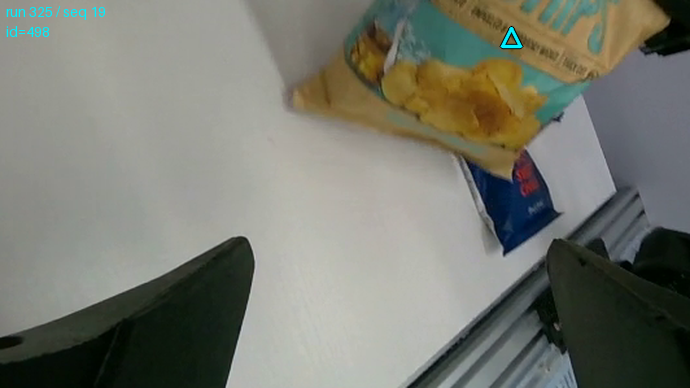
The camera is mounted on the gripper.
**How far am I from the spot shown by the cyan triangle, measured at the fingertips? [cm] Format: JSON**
{"value_cm": 21.5}

